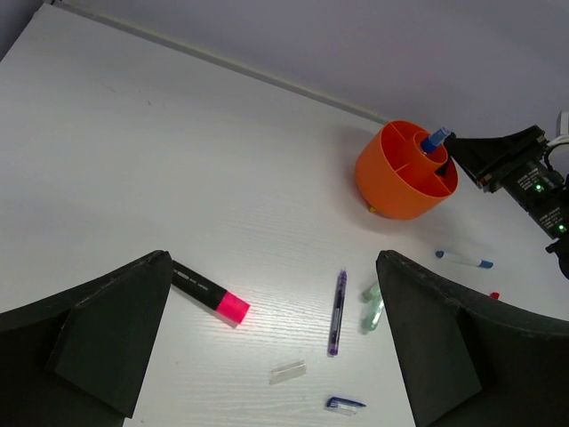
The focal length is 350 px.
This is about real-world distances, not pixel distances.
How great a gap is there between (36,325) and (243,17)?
61.2cm

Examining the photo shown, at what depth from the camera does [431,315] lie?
0.318 ft

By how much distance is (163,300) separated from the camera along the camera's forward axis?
0.464 ft

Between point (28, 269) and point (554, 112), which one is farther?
point (554, 112)

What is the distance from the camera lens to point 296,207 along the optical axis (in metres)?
0.51

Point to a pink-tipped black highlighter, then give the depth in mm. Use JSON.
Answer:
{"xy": [210, 294], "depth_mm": 382}

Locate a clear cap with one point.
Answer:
[287, 372]

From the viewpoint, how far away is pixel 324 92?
2.274 feet

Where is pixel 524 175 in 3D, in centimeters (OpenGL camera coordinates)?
(32.3, 5.8, -46.6)

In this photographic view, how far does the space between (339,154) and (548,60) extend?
41.9 cm

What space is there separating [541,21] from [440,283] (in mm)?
681

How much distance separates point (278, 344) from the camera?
0.40 m

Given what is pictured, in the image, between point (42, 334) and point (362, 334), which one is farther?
point (362, 334)

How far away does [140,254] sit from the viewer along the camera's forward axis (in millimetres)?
388

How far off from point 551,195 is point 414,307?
464 millimetres

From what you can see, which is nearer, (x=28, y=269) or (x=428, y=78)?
(x=28, y=269)

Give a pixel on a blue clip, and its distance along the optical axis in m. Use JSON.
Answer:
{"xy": [343, 404], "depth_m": 0.395}

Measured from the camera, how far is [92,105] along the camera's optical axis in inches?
17.97

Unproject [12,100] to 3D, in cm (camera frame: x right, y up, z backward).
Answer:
(-33.2, 14.3, -41.6)

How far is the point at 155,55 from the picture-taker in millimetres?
546
